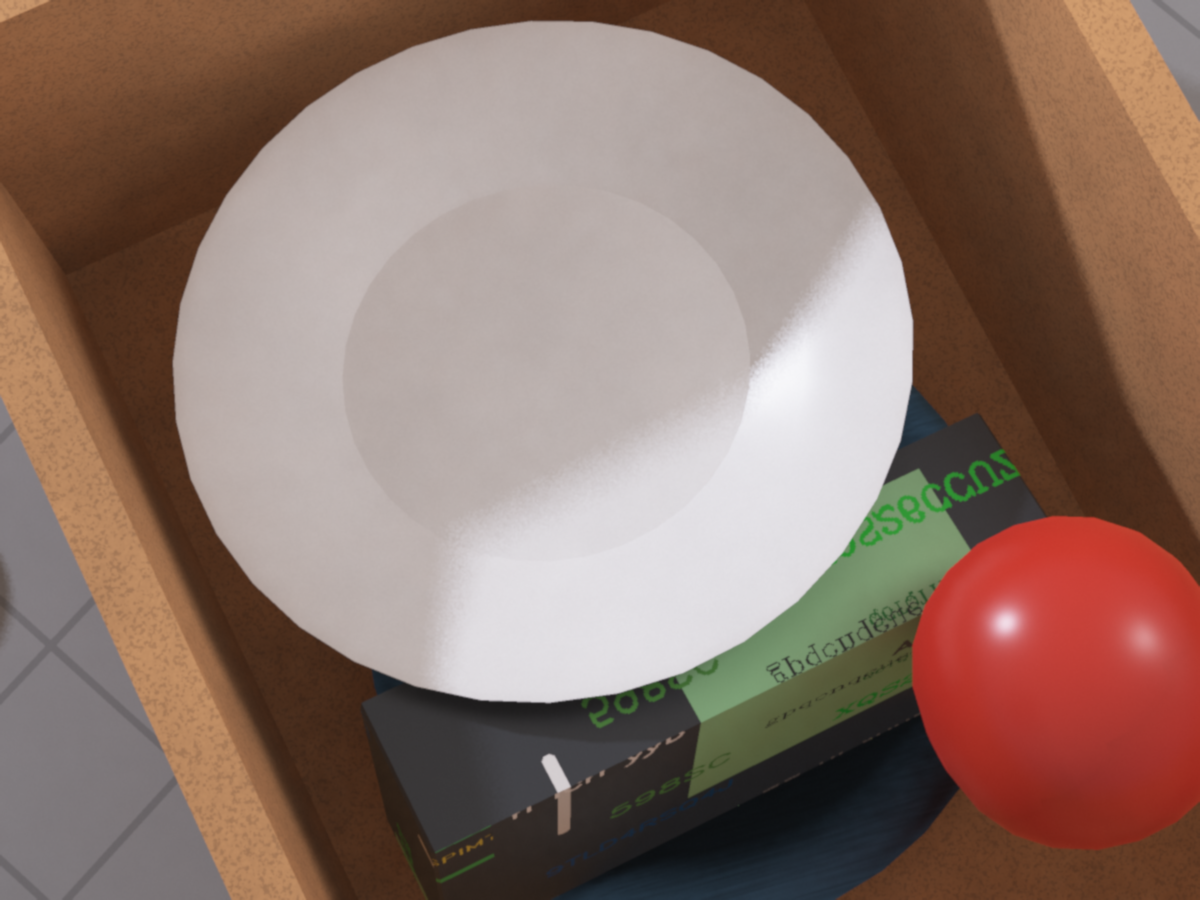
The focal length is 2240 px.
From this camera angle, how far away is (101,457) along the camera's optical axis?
1.542 ft

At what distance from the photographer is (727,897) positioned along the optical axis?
0.606 m

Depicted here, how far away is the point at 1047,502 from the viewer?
645mm

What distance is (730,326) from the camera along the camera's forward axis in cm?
55.3

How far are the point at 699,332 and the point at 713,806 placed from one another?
0.127m

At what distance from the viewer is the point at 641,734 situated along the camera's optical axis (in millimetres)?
511

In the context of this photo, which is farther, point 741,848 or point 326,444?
point 741,848

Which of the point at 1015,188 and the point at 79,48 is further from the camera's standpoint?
the point at 1015,188

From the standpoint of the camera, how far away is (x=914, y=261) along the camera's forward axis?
659mm

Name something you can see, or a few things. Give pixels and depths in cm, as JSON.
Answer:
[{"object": "box", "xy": [697, 726], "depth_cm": 51.4}]

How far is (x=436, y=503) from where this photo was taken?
0.541m

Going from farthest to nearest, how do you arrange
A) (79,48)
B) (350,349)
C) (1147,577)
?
(350,349) → (79,48) → (1147,577)

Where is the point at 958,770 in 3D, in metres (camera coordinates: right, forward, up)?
(0.079, 0.491, -0.070)

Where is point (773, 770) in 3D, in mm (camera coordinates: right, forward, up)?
(45, 584, -84)

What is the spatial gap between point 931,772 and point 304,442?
200 millimetres

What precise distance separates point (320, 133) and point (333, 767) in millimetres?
178

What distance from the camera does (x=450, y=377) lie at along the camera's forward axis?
553 millimetres

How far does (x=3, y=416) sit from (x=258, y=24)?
15.8 centimetres
